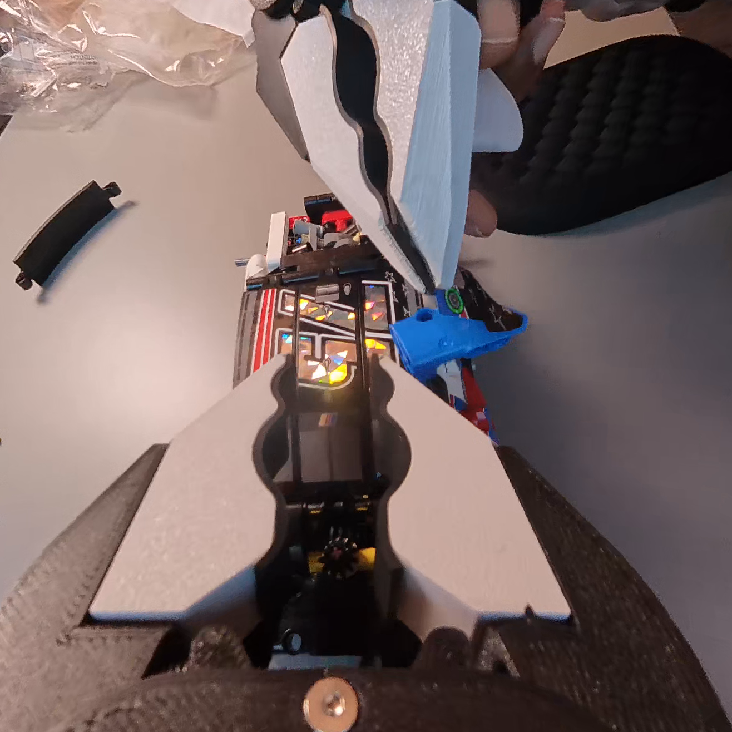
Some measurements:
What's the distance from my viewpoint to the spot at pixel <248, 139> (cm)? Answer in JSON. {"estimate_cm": 36.8}
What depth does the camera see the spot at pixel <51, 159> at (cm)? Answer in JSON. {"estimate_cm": 39.4}
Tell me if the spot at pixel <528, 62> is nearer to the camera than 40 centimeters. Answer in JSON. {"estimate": true}
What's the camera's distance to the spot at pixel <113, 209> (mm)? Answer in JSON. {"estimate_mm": 343}
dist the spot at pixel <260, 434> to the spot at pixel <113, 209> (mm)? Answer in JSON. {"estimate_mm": 330}
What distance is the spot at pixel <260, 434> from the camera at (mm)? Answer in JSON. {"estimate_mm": 95}
